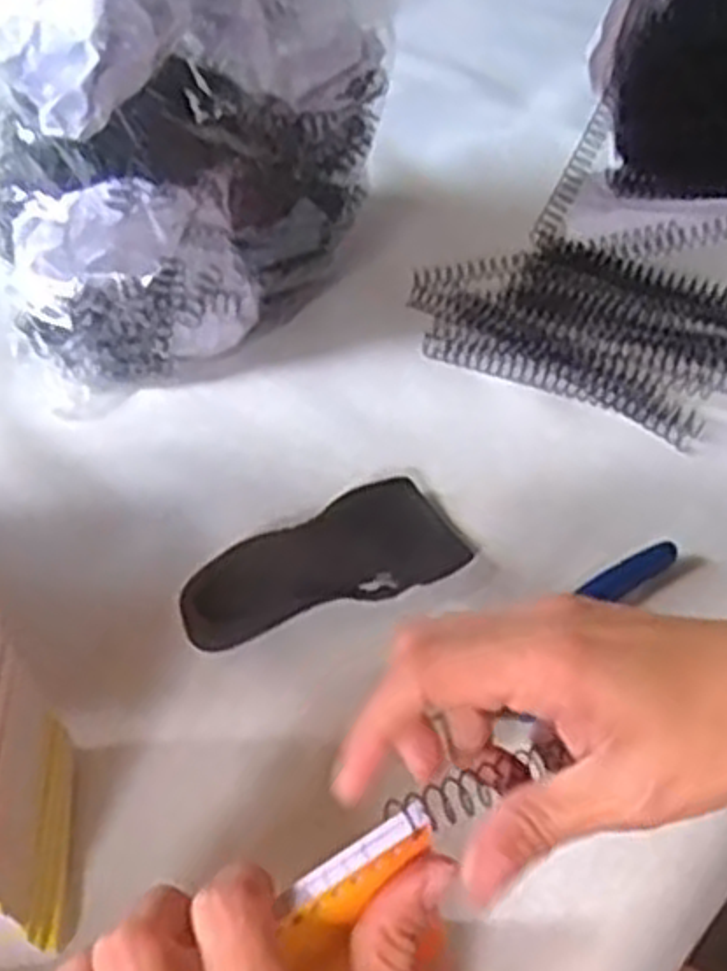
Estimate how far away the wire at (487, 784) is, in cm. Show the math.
Edge pixels: (384, 831), (559, 739)
True size ≈ 5.9 cm
Apparent size = √((559 - 384)² + (831 - 739)²) = 198 px
Focal length ≈ 1110 px
Depth = focal length × true size / apparent size = 1110 × 5.9 / 198 = 33.1 cm
